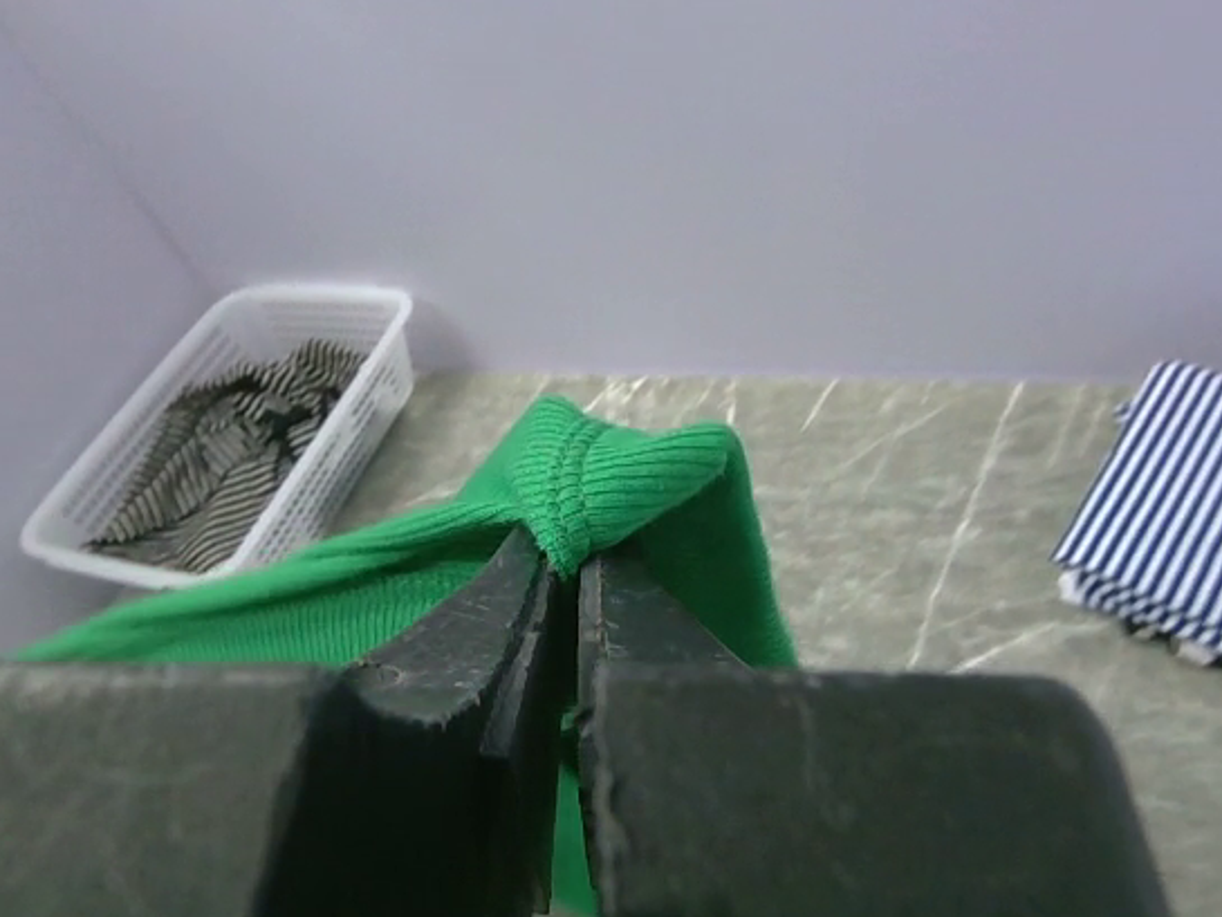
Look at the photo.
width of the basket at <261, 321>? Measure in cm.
34.9

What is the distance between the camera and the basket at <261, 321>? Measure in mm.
961

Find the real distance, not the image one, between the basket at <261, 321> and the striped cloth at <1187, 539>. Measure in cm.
86.8

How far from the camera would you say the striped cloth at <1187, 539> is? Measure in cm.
54.1

